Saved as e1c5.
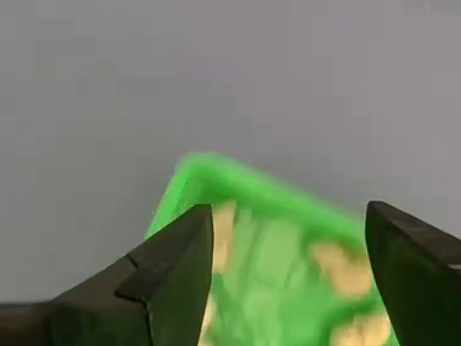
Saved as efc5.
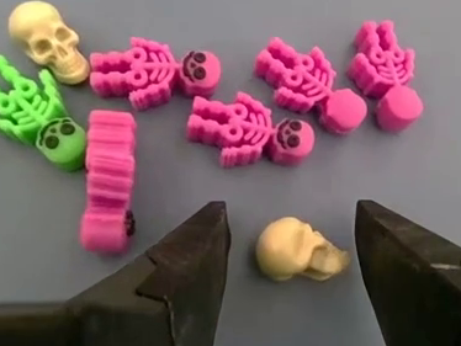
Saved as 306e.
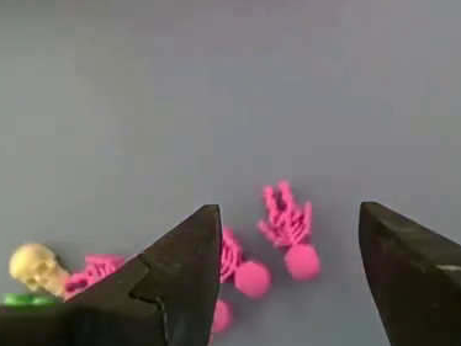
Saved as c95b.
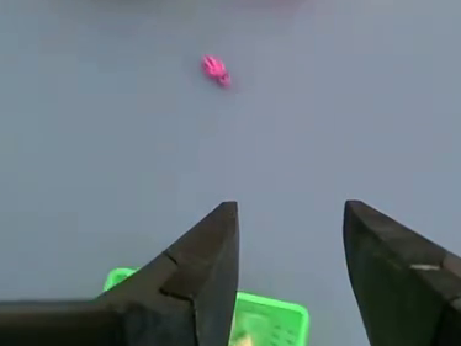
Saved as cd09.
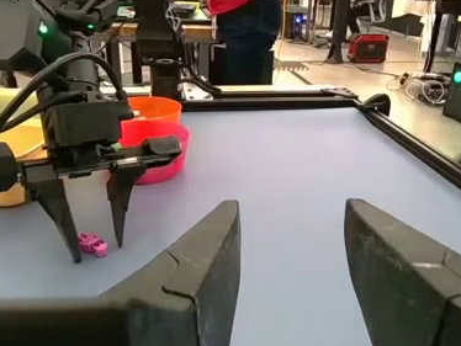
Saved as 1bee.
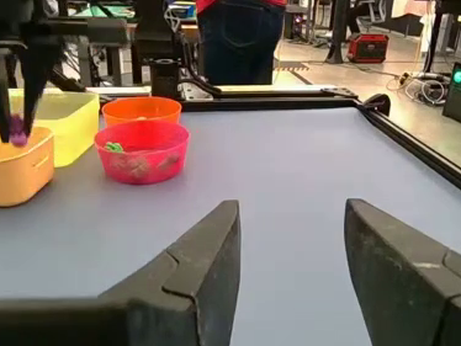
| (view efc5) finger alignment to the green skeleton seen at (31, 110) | 6 centimeters left, 3 centimeters up |
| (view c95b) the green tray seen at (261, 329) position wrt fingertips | 0 centimeters left, 20 centimeters down, 17 centimeters forward |
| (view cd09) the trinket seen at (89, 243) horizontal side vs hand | left |
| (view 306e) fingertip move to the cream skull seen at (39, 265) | 9 centimeters left, 4 centimeters down, 3 centimeters forward |
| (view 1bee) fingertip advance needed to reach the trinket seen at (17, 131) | 21 centimeters |
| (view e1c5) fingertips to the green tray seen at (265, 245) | 8 centimeters |
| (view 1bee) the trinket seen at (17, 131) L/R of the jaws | left |
